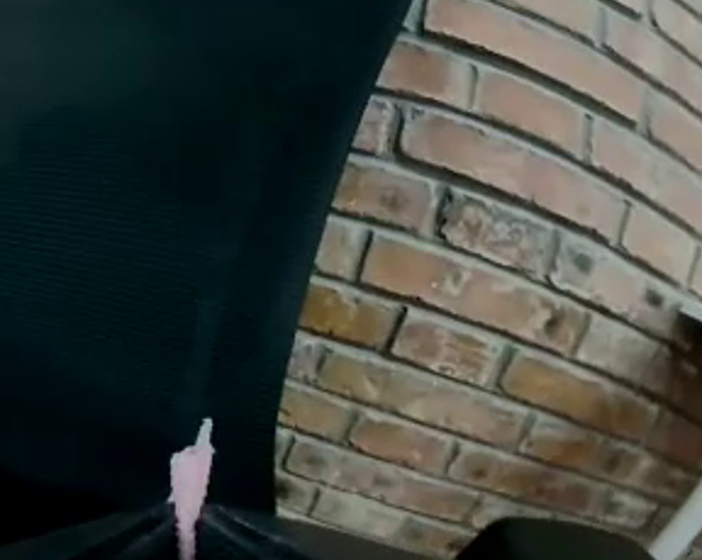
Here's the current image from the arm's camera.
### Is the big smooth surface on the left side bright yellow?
No, it's very dark, nearly black.

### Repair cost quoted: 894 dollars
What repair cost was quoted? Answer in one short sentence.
The quoted repair cost was 894 dollars.

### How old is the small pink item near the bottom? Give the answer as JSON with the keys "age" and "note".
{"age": null, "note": "The photo can't show how old it is."}

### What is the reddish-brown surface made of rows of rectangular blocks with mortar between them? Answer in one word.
Wall

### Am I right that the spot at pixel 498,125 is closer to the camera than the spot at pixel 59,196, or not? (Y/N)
N.

